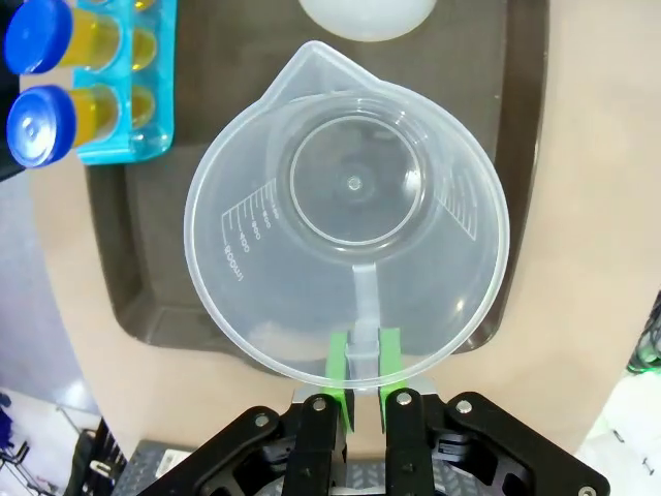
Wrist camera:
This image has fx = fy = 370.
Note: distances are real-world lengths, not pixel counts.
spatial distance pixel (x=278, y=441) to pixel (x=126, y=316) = 21.5 centimeters
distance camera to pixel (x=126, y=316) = 25.3 centimeters
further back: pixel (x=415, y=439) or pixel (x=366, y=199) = pixel (x=366, y=199)
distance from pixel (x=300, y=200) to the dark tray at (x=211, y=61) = 10.5 centimeters
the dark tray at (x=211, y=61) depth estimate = 20.2 centimeters
